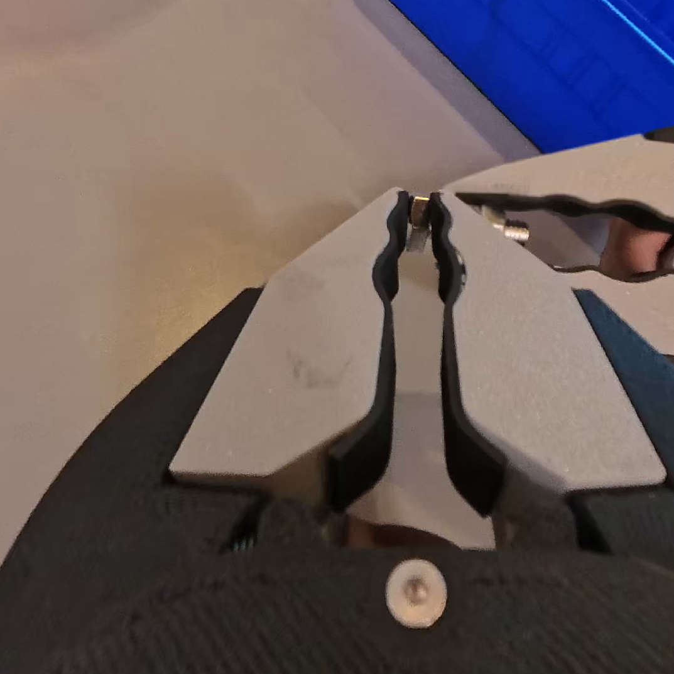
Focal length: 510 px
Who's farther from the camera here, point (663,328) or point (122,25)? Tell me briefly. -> Given point (663,328) and point (122,25), the farther one from the lens is point (122,25).
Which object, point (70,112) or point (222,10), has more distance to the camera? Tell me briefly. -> Of the pair point (70,112) and point (222,10), the one farther out is point (222,10).
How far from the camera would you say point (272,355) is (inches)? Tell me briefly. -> The distance between the lens and point (272,355) is 3.4 inches.
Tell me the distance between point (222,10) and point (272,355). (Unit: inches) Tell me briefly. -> The vector from point (222,10) to point (272,355) has a length of 11.2 inches.
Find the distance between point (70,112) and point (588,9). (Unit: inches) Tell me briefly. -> The distance separating point (70,112) and point (588,9) is roughly 10.4 inches.
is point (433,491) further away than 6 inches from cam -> Yes.
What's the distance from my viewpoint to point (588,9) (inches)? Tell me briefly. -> Along the camera's viewing axis, point (588,9) is 9.1 inches out.
